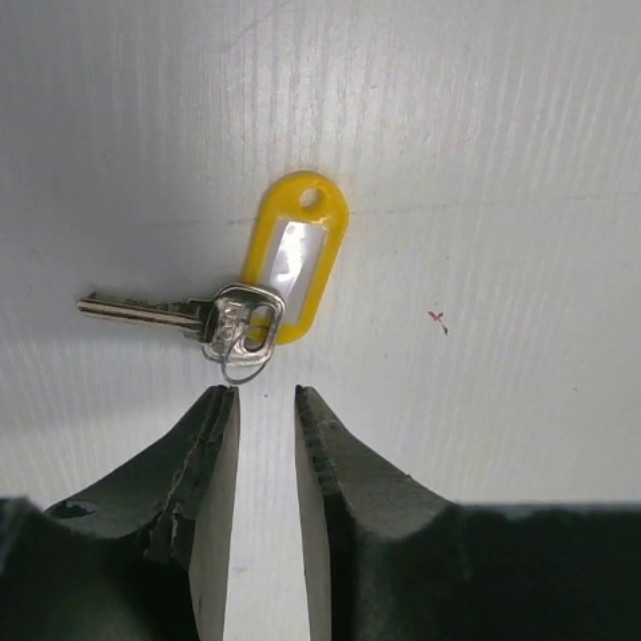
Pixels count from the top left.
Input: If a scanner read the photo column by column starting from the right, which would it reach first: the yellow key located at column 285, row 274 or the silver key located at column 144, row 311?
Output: the yellow key
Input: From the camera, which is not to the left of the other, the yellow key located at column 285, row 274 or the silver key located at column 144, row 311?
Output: the yellow key
